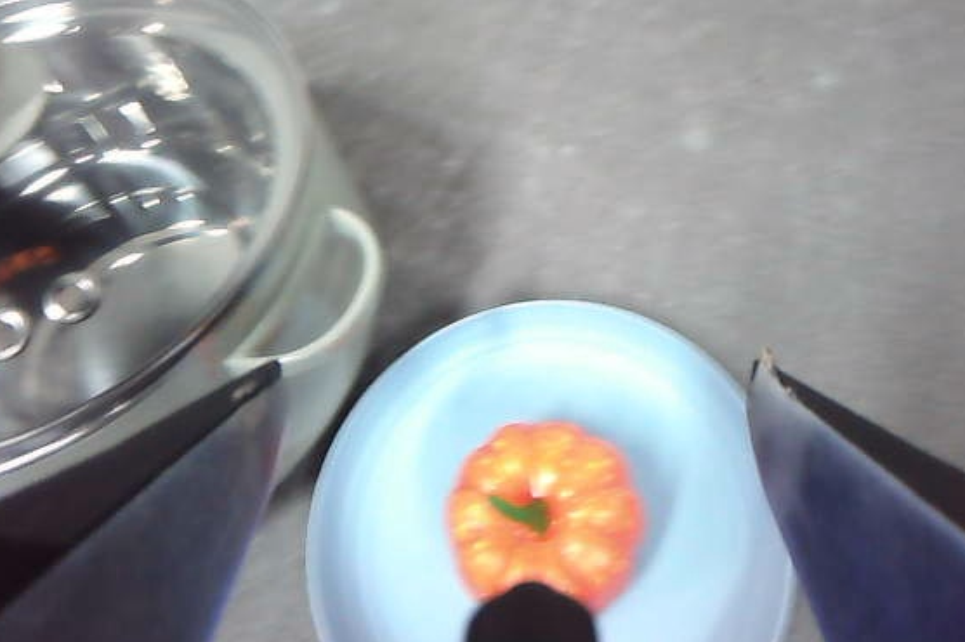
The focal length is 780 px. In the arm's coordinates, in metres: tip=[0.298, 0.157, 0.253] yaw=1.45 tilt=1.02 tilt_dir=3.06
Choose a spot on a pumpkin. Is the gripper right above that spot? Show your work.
Pumpkin: pixel (549, 512)
Going straight down, the gripper lands at: (550, 640)
Offset right in the picture ≈ 0.002 m
Offset up in the picture ≈ 0.032 m
Picture right, in the arm's axes = (cos(yaw), sin(yaw)) = (cos(1.45), sin(1.45)) = (0.121, 0.993)
Picture up, in the arm's axes = (-sin(yaw), cos(yaw)) = (-0.993, 0.121)
Move = offset right × picture right + offset up × picture up = 0.002 × (0.121, 0.993) + 0.032 × (-0.993, 0.121) = (-0.032, 0.006) m
Target = tip + move = (0.298, 0.157) + (-0.032, 0.006) = (0.266, 0.163) m
Distance to move = √((-0.032)² + 0.006²) = 0.033 m
Lined up (within 0.02 m)? 0.033 ≥ 0.02, so no
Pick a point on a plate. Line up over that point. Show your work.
Plate: pixel (610, 354)
Going straight down, the gripper lands at: (550, 640)
Offset right in the picture ≈ 0.032 m
Offset up in the picture ≈ 0.120 m
Picture right, in the arm's axes = (cos(yaw), sin(yaw)) = (cos(1.45), sin(1.45)) = (0.121, 0.993)
Picture up, in the arm's axes = (-sin(yaw), cos(yaw)) = (-0.993, 0.121)
Move = offset right × picture right + offset up × picture up = 0.032 × (0.121, 0.993) + 0.120 × (-0.993, 0.121) = (-0.115, 0.046) m
Target = tip + move = (0.298, 0.157) + (-0.115, 0.046) = (0.183, 0.203) m
Distance to move = √((-0.115)² + 0.046²) = 0.124 m
Lined up already (within 0.02 m)? 0.124 ≥ 0.02, so no
